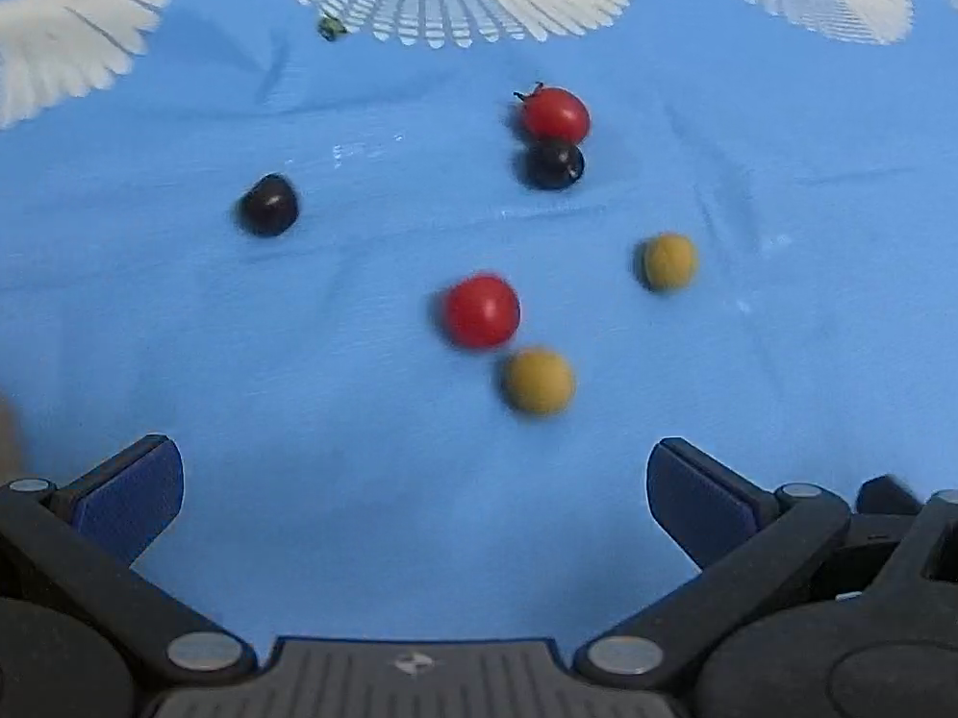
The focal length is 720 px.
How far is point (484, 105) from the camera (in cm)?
36.3
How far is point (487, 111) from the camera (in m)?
0.361
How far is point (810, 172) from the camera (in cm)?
36.7
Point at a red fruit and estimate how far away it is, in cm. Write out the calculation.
Position in the image: (478, 307)
Endpoints: (443, 311), (519, 311)
Apparent span = 519 − 443 = 76 px
Actual span ≈ 3.1 cm
Distance = focal length × actual span / apparent span = 720 × 3.1 / 76 = 29.4 cm
